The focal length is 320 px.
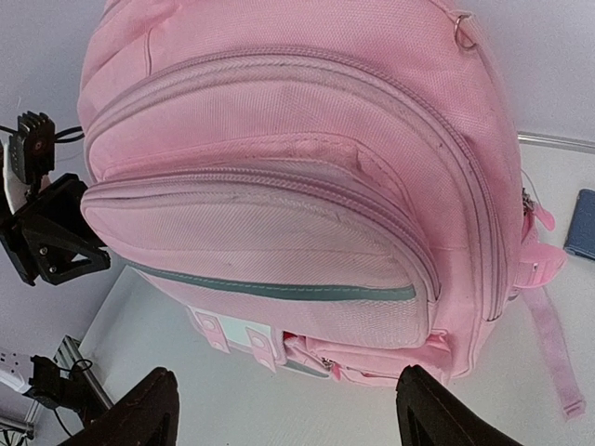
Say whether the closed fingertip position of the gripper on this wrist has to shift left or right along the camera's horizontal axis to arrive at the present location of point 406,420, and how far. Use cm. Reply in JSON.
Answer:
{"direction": "right", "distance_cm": 3.5}

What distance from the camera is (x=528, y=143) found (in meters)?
0.429

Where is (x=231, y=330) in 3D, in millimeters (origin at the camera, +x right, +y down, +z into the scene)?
(-55, 100, 285)

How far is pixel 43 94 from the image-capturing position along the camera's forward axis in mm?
518

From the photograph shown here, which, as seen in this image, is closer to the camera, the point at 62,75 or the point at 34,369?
the point at 34,369

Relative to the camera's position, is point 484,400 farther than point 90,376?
No

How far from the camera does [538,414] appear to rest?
0.232 m

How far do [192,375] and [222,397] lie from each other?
0.073 metres

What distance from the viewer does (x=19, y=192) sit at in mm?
205

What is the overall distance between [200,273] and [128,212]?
0.049 m

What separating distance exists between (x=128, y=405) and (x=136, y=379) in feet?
1.858

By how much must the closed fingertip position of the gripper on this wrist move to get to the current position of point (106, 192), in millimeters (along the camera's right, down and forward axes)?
(-101, -68, 58)

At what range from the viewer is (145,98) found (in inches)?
5.15

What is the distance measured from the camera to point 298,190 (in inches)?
4.53

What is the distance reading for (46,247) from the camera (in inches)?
8.38

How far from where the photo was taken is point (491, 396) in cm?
27.3

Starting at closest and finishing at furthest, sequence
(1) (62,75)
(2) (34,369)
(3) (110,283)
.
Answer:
(2) (34,369)
(1) (62,75)
(3) (110,283)

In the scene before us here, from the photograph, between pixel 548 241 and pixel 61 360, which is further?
pixel 61 360

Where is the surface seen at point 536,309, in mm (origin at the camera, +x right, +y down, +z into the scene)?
(297, 104, 299)

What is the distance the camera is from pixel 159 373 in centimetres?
8.2

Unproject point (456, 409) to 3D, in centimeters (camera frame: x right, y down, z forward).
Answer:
(4.2, 4.7, 6.5)

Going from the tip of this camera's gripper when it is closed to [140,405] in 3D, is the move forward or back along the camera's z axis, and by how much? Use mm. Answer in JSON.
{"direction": "back", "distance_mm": 28}

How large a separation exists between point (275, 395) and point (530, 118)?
593mm

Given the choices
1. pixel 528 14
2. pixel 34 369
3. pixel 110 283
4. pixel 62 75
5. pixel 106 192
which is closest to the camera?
pixel 106 192

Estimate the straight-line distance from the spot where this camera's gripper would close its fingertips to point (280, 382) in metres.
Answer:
0.348

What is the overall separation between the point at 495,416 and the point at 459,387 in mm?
57

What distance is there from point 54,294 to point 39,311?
0.060 metres
